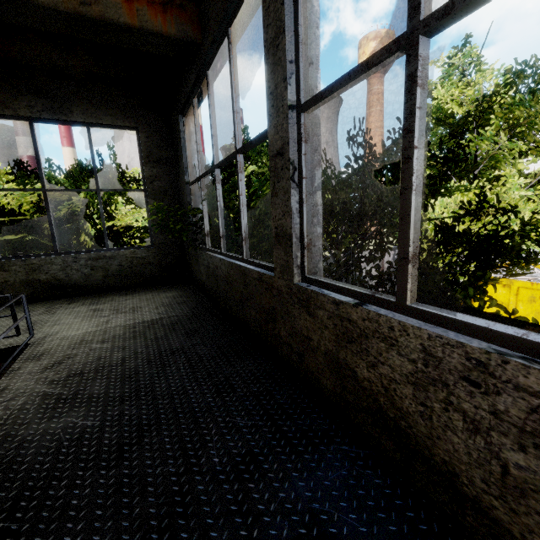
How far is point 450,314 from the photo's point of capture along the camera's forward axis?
1245mm

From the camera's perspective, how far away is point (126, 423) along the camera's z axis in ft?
6.63

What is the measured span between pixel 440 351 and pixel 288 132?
5.71 feet

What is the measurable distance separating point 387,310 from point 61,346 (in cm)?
388

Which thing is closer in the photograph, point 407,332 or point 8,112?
point 407,332

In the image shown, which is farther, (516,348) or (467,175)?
(467,175)

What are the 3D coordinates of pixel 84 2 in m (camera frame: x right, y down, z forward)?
(-2.03, -2.92, 2.96)

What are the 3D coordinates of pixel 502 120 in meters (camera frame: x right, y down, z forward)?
(6.15, -3.97, 7.15)

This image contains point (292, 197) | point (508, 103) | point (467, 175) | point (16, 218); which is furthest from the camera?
point (16, 218)

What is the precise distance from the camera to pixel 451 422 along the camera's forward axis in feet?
3.94

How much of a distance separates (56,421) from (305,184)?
2660 millimetres

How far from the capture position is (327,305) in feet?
6.18

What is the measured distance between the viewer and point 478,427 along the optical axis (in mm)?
1102

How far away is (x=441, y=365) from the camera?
47.6 inches

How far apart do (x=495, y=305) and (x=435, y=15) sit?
12.2 ft

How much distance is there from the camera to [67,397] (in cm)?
237

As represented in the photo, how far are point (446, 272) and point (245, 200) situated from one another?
3299 millimetres

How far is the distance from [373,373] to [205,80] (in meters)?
4.44

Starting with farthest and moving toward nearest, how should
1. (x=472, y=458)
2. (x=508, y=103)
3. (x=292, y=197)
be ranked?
(x=508, y=103)
(x=292, y=197)
(x=472, y=458)

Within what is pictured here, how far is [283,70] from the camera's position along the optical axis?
6.56ft

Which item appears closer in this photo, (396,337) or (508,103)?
(396,337)

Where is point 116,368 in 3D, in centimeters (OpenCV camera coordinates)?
(-160, 103, 282)

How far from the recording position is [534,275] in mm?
12930
